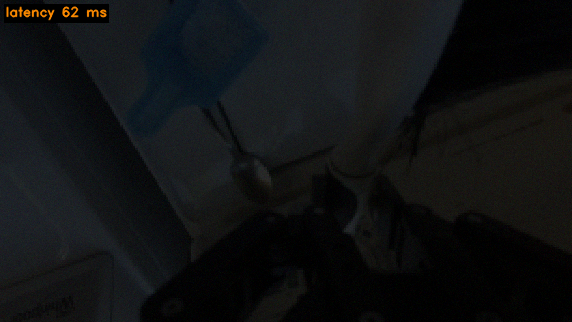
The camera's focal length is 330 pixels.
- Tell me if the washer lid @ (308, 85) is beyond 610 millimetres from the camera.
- No.
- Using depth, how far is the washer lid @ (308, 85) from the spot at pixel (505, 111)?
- Straight line: 219 millimetres.
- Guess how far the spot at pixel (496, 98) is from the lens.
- About 349 millimetres from the camera.
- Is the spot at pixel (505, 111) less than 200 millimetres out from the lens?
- No.
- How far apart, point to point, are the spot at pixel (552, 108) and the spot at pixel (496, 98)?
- I get 50 millimetres.
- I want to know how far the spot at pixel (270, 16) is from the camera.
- I'd estimate 268 millimetres.
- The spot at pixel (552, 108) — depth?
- Close to 328 millimetres.
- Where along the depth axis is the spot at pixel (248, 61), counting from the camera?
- Estimated at 237 millimetres.
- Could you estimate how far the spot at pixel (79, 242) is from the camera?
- The spot at pixel (79, 242) sits about 327 millimetres away.
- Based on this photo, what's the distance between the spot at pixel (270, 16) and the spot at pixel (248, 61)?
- About 57 millimetres apart.
